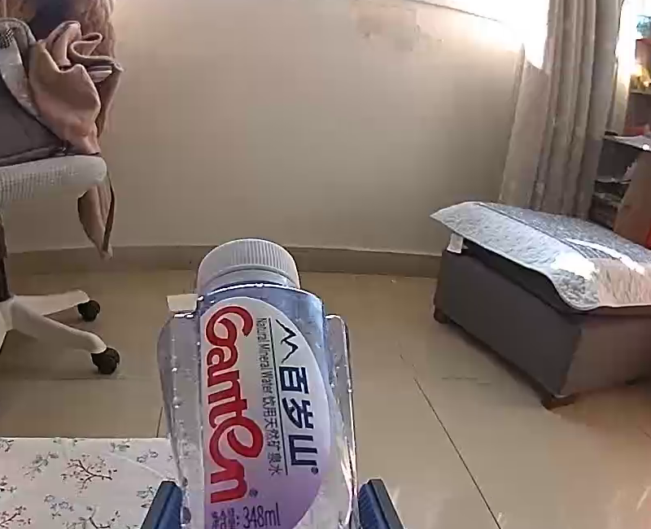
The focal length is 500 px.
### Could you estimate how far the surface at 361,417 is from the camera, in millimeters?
1007 millimeters

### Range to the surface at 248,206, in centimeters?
176.4 centimeters

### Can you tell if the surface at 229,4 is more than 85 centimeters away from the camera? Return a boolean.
true

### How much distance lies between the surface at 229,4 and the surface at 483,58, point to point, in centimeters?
92.1 centimeters

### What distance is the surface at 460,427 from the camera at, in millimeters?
1007 millimeters

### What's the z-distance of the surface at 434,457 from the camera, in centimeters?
90.1 centimeters

